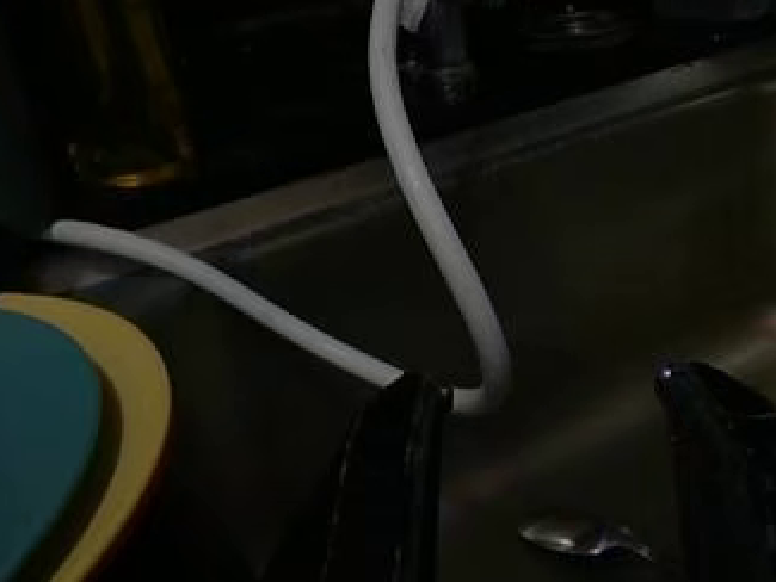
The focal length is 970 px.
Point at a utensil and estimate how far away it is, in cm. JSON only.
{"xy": [562, 533], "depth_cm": 54.2}
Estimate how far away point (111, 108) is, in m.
0.467
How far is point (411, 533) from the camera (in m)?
0.081
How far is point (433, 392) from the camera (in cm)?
10.4
